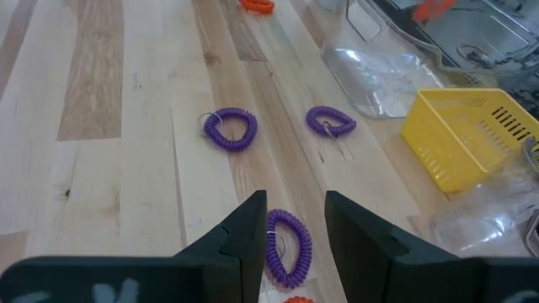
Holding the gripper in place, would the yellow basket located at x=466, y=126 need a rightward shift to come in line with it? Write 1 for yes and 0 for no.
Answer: 0
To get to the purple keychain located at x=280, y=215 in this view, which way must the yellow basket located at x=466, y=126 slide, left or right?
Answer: Left
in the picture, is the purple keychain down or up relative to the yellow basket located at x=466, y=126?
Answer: Down
